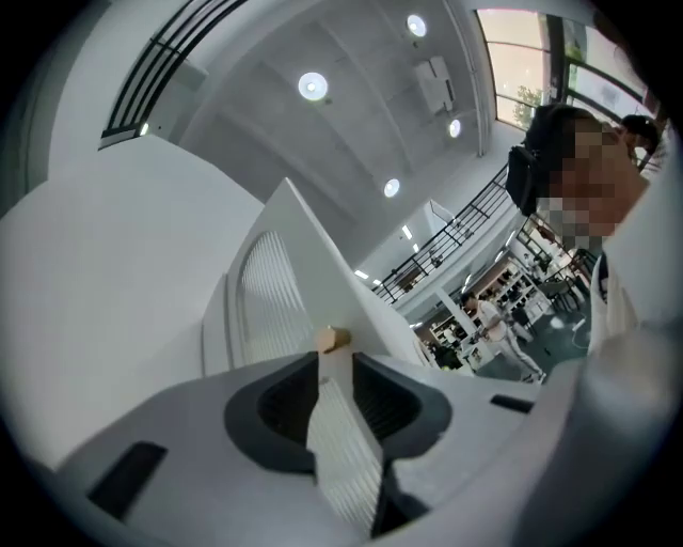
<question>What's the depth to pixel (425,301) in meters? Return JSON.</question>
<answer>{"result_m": 4.63}</answer>
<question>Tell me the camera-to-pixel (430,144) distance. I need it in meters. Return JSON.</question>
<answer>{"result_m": 4.34}</answer>
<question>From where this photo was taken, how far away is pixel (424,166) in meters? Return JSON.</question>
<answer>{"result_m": 5.02}</answer>
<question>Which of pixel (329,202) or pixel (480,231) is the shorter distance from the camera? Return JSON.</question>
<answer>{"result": "pixel (480,231)"}</answer>
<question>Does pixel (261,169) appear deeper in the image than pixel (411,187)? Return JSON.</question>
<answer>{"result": false}</answer>
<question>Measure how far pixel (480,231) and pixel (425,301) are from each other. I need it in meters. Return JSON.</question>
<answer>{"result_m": 2.67}</answer>
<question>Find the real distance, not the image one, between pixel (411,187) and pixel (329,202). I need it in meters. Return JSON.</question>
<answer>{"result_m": 3.23}</answer>
